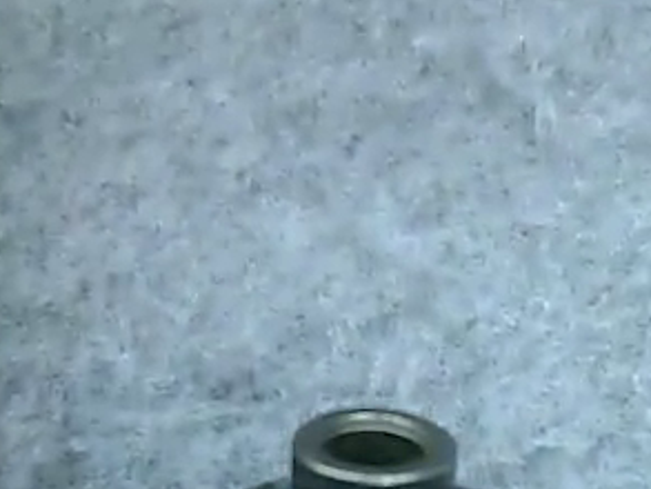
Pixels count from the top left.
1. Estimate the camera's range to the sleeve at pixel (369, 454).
114 millimeters
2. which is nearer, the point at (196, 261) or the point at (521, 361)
the point at (521, 361)
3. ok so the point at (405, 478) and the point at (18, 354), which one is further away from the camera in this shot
the point at (18, 354)
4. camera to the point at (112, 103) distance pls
232 millimeters
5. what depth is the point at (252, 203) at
213 millimeters
